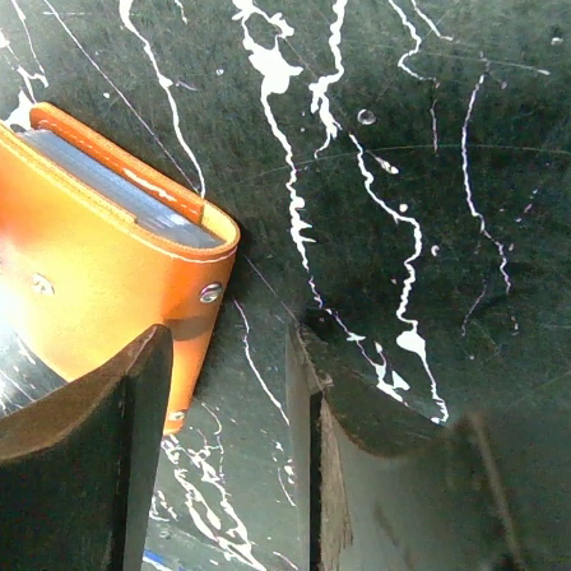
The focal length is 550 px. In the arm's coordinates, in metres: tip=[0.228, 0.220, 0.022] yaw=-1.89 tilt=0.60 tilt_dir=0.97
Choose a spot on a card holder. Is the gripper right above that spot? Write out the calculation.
Card holder: pixel (101, 278)
Spot straight below the gripper: (248, 310)
Error right in the picture ≈ -0.033 m
Error up in the picture ≈ 0.011 m
Picture right, in the arm's axes = (cos(yaw), sin(yaw)) = (cos(-1.89), sin(-1.89)) = (-0.314, -0.949)
Picture up, in the arm's axes = (-sin(yaw), cos(yaw)) = (0.949, -0.314)
Move = error right × picture right + error up × picture up = -0.033 × (-0.314, -0.949) + 0.011 × (0.949, -0.314) = (0.021, 0.028) m
Target = tip + move = (0.228, 0.220) + (0.021, 0.028) = (0.249, 0.248) m
Length of the move = √(0.021² + 0.028²) = 0.035 m
Lined up (within 0.02 m)? 0.035 ≥ 0.02, so no
